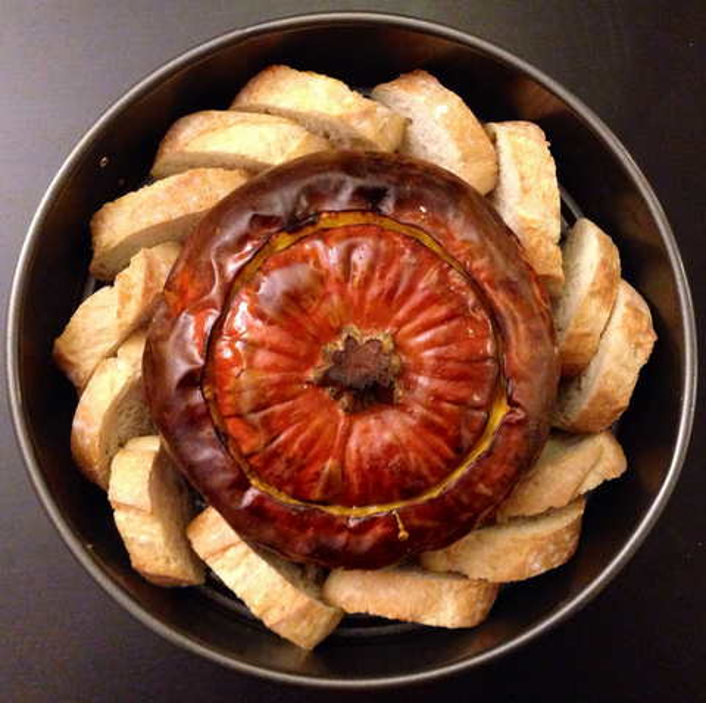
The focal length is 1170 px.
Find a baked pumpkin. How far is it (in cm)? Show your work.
Position in the image: (353, 361)
Edge pixels: (347, 566), (359, 152)
Size in the image = sqrt((359 - 347)**2 + (566 - 152)**2) = 414 px
True size ~ 14.6 cm
Distance = focal length * true size / size in the image = 1170 * 14.6 / 414 = 41.3 cm
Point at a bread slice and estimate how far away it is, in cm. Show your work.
Position in the image: (233, 143)
Edge pixels: (159, 147), (327, 140)
Size in the image = sqrt((327 - 159)**2 + (147 - 140)**2) = 168 px
True size ~ 6.7 cm
Distance = focal length * true size / size in the image = 1170 * 6.7 / 168 = 46.7 cm
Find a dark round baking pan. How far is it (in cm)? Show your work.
Position in the image: (361, 66)
Edge pixels: (25, 243), (684, 443)
Size in the image = sqrt((684 - 25)**2 + (443 - 243)**2) = 689 px
True size ~ 27.9 cm
Distance = focal length * true size / size in the image = 1170 * 27.9 / 689 = 47.4 cm
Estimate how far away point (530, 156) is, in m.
0.464
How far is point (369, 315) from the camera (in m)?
0.407
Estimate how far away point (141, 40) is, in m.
0.539
